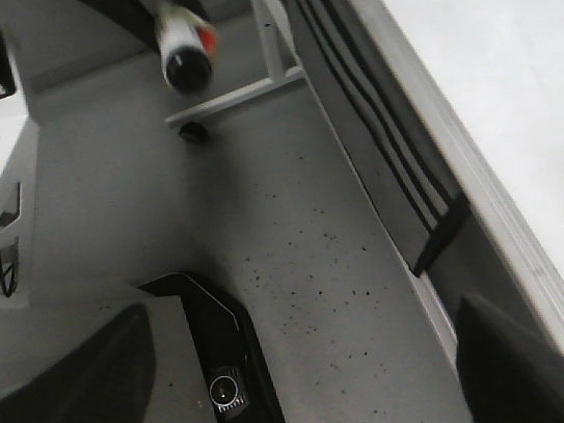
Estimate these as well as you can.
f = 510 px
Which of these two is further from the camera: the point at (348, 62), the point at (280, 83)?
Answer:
the point at (280, 83)
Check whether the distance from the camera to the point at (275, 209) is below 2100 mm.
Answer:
yes
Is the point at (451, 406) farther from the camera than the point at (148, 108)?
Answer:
no
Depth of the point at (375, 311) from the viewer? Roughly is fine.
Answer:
1072 mm
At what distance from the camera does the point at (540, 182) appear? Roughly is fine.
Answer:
258 mm
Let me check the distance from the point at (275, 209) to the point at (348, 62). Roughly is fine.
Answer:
675 mm
